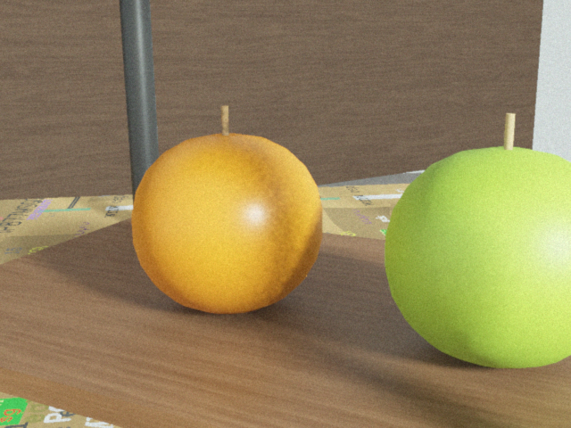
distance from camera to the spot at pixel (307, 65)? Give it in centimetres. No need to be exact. 426
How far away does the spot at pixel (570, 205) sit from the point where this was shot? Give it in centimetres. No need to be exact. 18
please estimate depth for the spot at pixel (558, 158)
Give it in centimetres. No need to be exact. 19
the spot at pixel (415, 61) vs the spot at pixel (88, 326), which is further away spot at pixel (415, 61)
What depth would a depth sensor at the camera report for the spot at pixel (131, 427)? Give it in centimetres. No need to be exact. 19
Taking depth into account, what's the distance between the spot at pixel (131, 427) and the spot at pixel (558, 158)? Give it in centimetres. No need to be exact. 14
